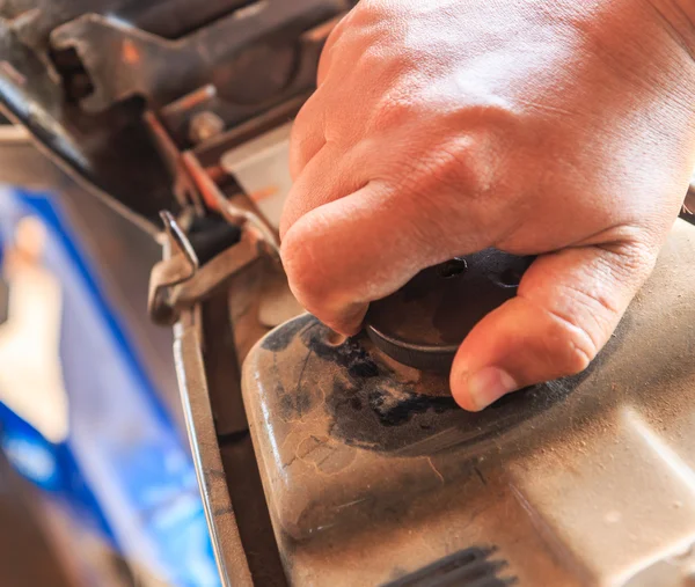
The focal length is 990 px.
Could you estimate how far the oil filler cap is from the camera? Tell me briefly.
23.9 centimeters.
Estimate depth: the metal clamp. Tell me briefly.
Approximately 32.2 centimeters.
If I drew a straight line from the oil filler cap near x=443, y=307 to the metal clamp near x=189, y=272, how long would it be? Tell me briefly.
Somewhere around 11.2 centimeters.
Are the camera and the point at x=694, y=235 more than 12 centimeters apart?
yes
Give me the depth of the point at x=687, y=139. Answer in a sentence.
It's about 23.0 centimeters away.
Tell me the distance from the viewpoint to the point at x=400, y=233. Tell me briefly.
Depth: 20.8 centimeters.
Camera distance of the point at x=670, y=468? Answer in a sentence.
The camera is 22.1 centimeters from the point at x=670, y=468.
